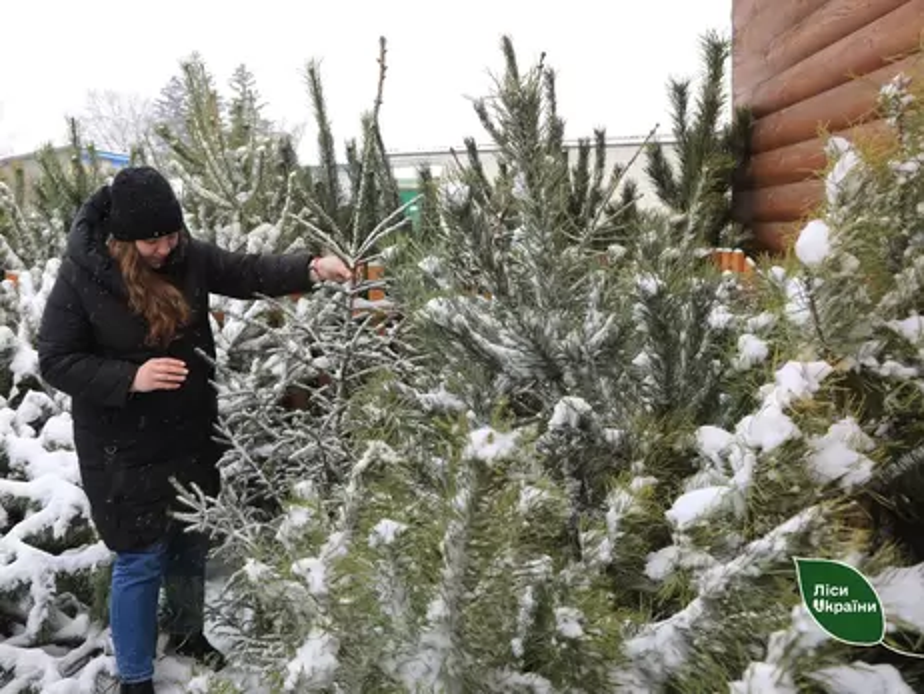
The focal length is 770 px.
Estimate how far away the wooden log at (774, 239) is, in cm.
478.9
